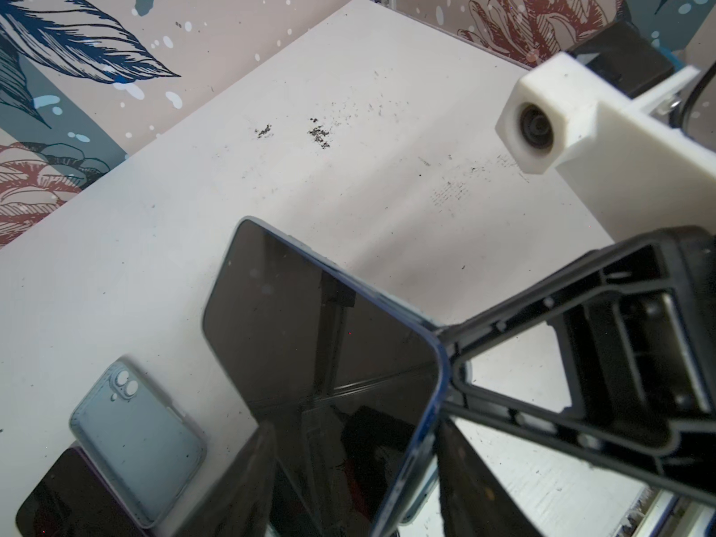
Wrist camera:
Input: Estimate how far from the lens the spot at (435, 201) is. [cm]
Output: Approx. 37.4 cm
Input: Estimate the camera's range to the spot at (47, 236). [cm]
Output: Approx. 43.5 cm
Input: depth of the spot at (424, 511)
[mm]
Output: Approx. 254 mm
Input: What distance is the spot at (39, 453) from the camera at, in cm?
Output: Approx. 31.2 cm
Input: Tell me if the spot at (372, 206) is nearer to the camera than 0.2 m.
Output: No
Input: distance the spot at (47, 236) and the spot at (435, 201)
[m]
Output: Approx. 0.557 m
